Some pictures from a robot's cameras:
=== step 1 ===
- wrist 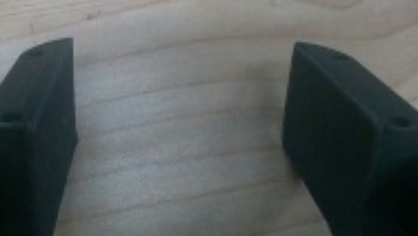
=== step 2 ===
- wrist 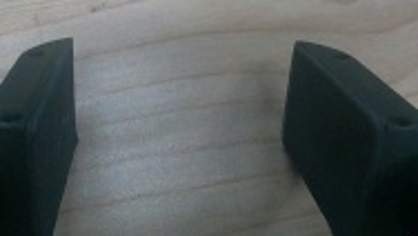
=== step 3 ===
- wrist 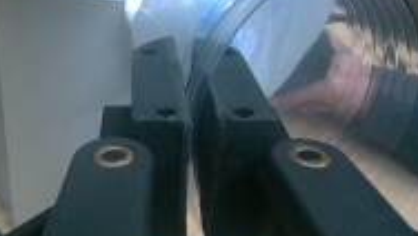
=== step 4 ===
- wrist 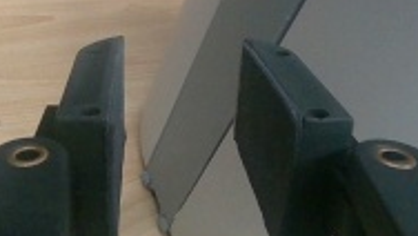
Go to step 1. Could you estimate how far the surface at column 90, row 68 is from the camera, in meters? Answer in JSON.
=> {"value_m": 0.113}
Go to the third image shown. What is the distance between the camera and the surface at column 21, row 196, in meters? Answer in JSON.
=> {"value_m": 0.307}
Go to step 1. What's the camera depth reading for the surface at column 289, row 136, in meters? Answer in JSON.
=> {"value_m": 0.109}
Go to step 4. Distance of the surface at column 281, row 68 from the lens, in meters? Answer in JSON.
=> {"value_m": 0.093}
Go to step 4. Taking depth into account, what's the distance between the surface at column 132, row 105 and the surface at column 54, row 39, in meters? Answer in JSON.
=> {"value_m": 0.079}
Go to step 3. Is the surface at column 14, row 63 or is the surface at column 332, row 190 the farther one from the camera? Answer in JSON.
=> {"value": "surface at column 14, row 63"}
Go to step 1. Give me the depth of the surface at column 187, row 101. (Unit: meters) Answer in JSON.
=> {"value_m": 0.114}
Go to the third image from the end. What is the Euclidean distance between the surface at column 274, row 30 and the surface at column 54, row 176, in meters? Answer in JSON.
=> {"value_m": 0.070}
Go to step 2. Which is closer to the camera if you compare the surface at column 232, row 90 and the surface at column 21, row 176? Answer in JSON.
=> {"value": "surface at column 21, row 176"}
